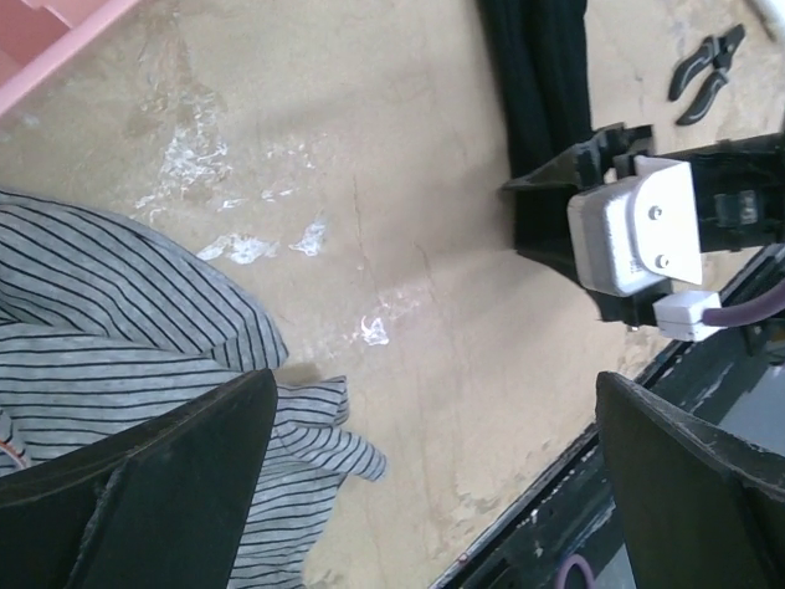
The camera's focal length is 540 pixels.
Prompt: Should the gripper move right or left so that it ends up farther from the pink tray at pixel (5, 36)?
Response: right

Prompt: Which way — left or right — should the gripper slide to line up with the cloth at pixel (90, 327)?
Response: left

Prompt: Assuming the pink tray at pixel (5, 36) stays put, should the cloth at pixel (90, 327) be carried down or up in the picture to reach it?
Response: up

